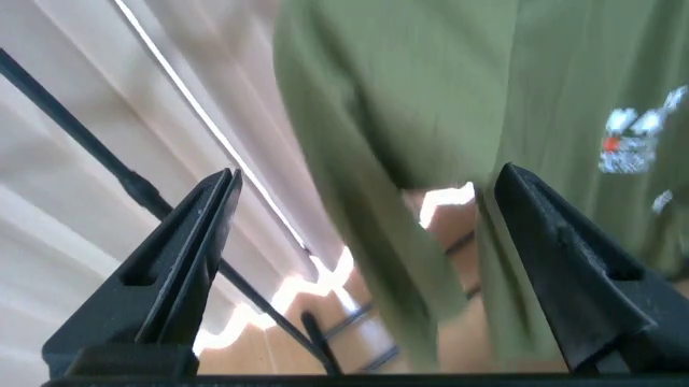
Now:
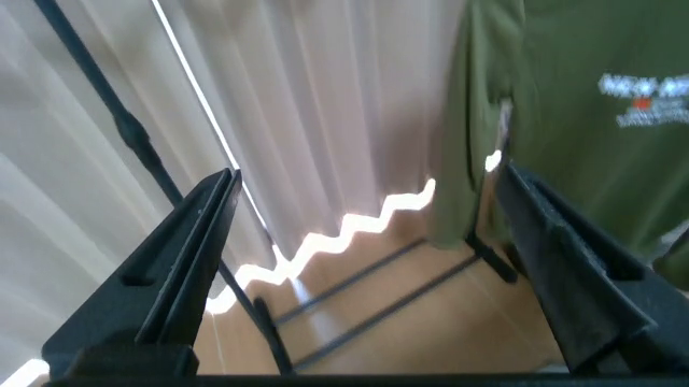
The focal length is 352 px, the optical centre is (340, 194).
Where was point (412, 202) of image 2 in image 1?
[455, 197]
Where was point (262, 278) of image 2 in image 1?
[307, 291]
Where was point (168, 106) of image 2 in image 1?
[184, 143]
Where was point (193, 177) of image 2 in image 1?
hidden
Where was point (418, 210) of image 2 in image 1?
[462, 204]
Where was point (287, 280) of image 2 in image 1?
[332, 291]
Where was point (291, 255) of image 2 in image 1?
[332, 265]
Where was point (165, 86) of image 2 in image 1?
[177, 124]
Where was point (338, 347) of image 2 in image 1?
[390, 357]
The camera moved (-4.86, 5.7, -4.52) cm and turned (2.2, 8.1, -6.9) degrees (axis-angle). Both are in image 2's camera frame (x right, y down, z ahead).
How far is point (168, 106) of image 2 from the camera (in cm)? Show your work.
In image 1: (184, 143)
Lens distortion: small
Corrected for the turn = (184, 143) rotated by (-2.2, -8.1, 6.9) degrees = (129, 131)
Shift in x = 129 - 168 = -39 px
Pixels from centre = 129 - 340 = -211 px
Depth = (focal length * move right - pixels from centre * move ahead) / shift = (352 * (-4.86) - (-211) * (-4.52)) / (-39) = (-1710.72 - 953.72) / (-39) = -2664.44 / (-39) = 68.3 cm
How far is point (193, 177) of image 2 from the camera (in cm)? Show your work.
In image 1: hidden, so can't triangulate
Depth ~ 81.8 cm
